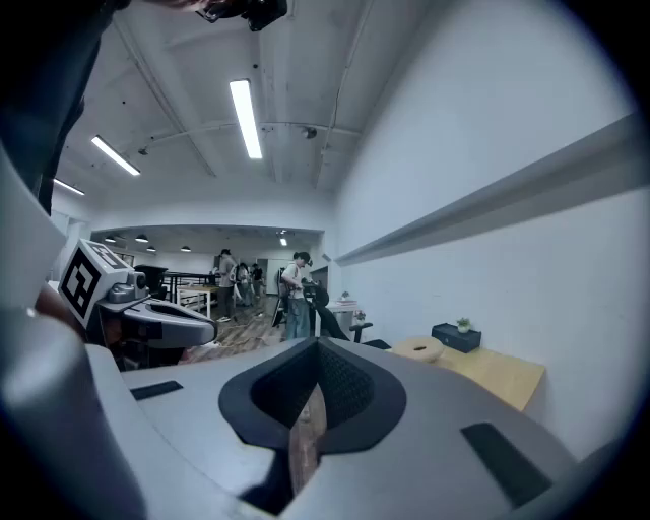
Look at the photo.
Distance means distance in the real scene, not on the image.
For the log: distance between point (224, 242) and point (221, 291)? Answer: 200.7 cm
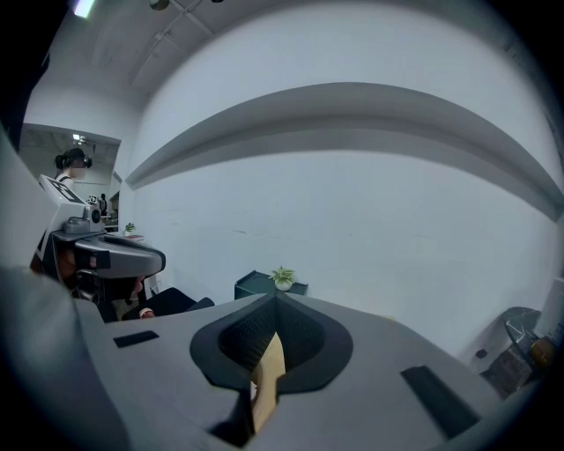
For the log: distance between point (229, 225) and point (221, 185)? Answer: 20.8 cm
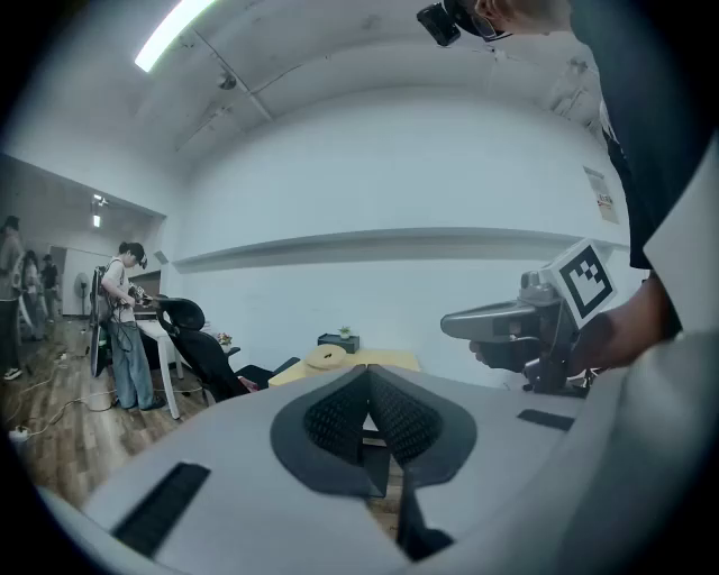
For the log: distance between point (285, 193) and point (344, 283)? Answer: 85.1 cm
